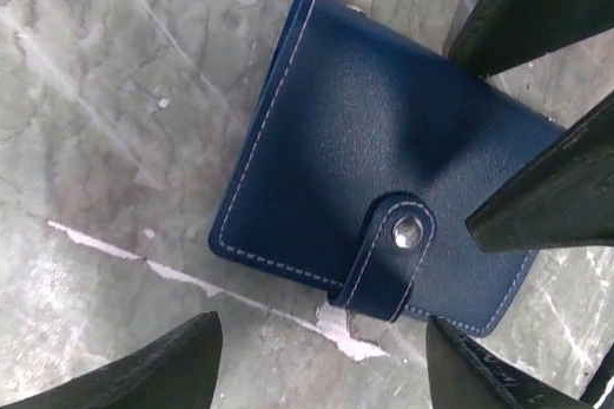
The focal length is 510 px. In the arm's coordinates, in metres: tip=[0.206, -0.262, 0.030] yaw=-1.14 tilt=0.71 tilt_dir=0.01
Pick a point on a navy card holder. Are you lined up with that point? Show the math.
Navy card holder: pixel (387, 140)
Where the gripper would land if lowered vertically: (303, 304)
Offset right in the picture ≈ 0.020 m
Offset up in the picture ≈ 0.053 m
Picture right, in the arm's axes = (cos(yaw), sin(yaw)) = (cos(-1.14), sin(-1.14)) = (0.418, -0.909)
Picture up, in the arm's axes = (-sin(yaw), cos(yaw)) = (0.909, 0.418)
Move = offset right × picture right + offset up × picture up = 0.020 × (0.418, -0.909) + 0.053 × (0.909, 0.418) = (0.057, 0.004) m
Goal = tip + move = (0.206, -0.262) + (0.057, 0.004) = (0.263, -0.258) m
Length of the move = √(0.057² + 0.004²) = 0.057 m
Lined up (within 0.02 m)? 0.057 ≥ 0.02, so no
